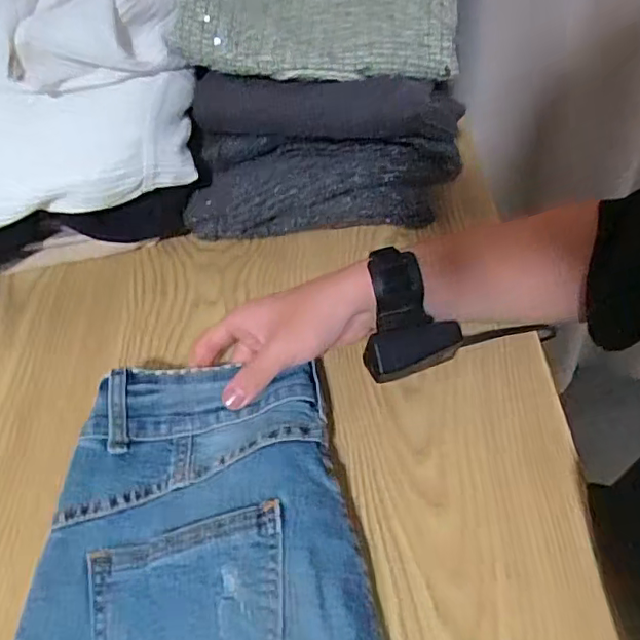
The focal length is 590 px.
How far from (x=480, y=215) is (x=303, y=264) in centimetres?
19.1

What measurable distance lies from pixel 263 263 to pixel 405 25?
0.804ft

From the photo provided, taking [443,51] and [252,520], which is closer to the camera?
[252,520]

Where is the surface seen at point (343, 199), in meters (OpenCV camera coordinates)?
(0.021, -0.110, 0.534)

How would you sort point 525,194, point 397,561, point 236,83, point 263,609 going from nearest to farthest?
point 263,609, point 397,561, point 236,83, point 525,194

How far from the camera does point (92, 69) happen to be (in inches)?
19.10

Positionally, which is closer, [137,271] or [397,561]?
[397,561]

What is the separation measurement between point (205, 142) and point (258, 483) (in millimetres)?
336

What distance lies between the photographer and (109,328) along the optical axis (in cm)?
52.9

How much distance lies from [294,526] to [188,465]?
94 millimetres

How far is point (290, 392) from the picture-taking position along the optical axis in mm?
419

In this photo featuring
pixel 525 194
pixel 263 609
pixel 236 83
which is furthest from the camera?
pixel 525 194

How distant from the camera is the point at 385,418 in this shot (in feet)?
1.44

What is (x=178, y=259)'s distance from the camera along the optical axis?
0.56 m

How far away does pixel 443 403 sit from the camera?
1.457 feet

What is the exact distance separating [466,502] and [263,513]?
140 mm

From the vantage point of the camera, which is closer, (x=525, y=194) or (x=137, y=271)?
(x=137, y=271)

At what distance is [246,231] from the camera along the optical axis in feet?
1.82

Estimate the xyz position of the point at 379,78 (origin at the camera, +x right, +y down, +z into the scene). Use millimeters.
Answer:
(51, -208, 501)

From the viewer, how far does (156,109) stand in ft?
1.73

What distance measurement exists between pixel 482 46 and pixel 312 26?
0.826ft

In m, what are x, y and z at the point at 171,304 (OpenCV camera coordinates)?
(-0.133, -0.015, 0.522)

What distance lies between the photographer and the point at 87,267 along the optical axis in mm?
580
